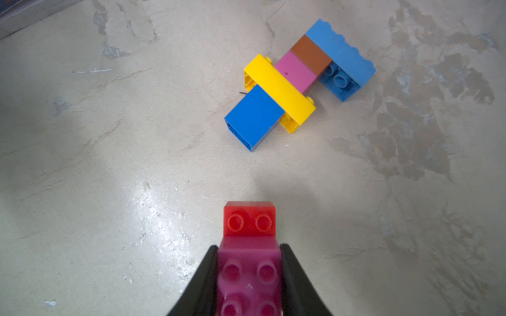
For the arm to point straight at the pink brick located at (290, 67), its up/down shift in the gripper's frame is 8.3 cm up.
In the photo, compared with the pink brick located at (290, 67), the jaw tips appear lower.
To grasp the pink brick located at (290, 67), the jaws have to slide right.
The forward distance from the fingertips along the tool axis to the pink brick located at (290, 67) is 10.0 cm.
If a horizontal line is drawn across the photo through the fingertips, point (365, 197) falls above it.
